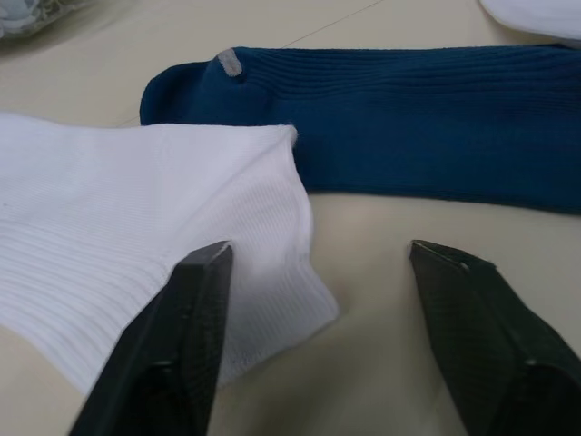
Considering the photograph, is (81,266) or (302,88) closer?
(81,266)

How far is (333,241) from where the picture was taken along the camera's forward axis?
4.34 inches

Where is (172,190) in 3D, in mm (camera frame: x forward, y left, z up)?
(113, 37, 9)

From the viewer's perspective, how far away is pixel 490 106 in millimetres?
120

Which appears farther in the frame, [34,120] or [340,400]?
[34,120]

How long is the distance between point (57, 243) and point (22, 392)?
0.044 meters

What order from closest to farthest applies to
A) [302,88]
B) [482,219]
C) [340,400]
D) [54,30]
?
1. [340,400]
2. [482,219]
3. [302,88]
4. [54,30]

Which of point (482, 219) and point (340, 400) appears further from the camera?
point (482, 219)

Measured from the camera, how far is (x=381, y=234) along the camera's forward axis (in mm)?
108

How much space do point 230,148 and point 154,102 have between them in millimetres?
55

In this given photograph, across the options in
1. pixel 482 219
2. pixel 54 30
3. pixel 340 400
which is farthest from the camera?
pixel 54 30

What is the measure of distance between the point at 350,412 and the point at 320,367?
12mm

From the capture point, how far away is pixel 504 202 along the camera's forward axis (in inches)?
4.13

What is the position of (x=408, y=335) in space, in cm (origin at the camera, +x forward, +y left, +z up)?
(9.1, -3.0, -3.0)

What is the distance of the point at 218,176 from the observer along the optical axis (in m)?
0.110

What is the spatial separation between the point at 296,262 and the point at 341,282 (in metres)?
0.018

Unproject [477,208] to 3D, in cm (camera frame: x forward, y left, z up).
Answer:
(10.7, -5.6, 0.3)

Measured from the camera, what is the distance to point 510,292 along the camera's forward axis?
64mm

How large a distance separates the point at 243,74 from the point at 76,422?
131mm

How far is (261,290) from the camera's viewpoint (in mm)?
89

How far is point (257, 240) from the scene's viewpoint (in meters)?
0.097

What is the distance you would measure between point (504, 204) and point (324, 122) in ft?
0.213

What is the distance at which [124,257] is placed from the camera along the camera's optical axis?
10.4 centimetres
